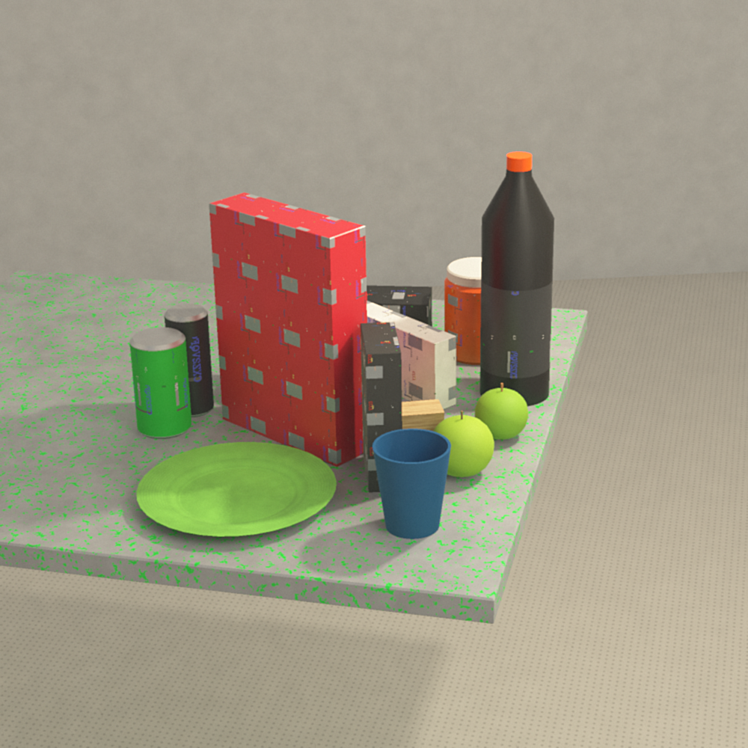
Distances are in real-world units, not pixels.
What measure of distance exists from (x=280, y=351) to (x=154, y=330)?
170 millimetres

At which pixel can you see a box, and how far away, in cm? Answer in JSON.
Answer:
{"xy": [379, 389], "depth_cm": 168.2}

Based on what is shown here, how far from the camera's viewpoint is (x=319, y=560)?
1600 mm

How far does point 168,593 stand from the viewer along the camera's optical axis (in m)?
2.95

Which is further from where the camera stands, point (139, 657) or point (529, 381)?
point (139, 657)

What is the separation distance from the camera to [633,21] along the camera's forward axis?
417.7 cm

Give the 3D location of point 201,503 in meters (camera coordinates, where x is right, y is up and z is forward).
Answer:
(-0.190, -0.143, 1.708)

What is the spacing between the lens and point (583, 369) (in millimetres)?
3880

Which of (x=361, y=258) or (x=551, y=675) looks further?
(x=551, y=675)

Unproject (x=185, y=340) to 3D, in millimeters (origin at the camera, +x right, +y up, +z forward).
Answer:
(-225, 40, 1845)

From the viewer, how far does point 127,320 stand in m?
2.22

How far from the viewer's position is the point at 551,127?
4.28 m

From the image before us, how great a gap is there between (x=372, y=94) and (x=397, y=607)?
111.01 inches

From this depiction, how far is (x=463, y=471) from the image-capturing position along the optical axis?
173.6 cm

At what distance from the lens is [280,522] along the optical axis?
1.65m

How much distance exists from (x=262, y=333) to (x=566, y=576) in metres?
1.35

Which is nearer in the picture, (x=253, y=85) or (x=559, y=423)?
(x=559, y=423)

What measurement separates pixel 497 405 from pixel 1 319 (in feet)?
2.65
